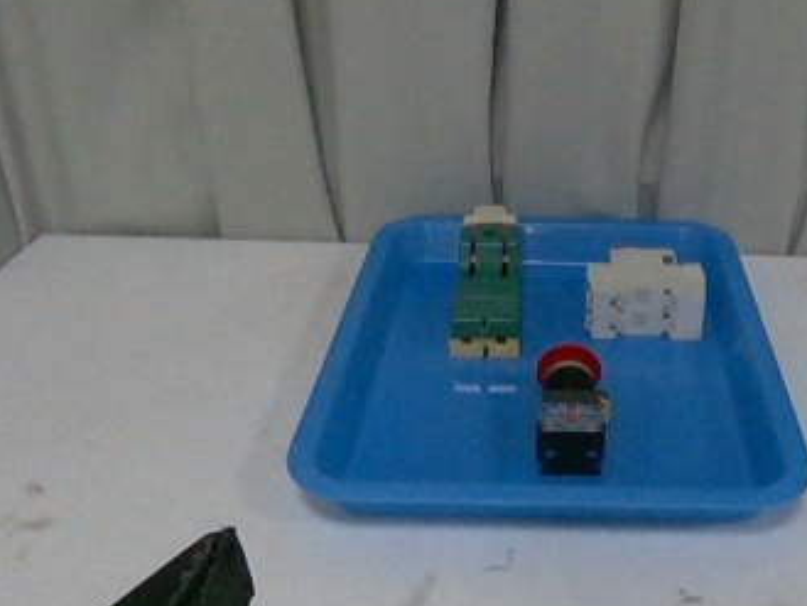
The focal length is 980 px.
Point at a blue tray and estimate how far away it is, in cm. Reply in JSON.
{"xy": [398, 433], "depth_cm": 55.2}
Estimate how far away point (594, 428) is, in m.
0.507
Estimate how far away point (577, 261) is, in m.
0.730
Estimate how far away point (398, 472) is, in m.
0.523
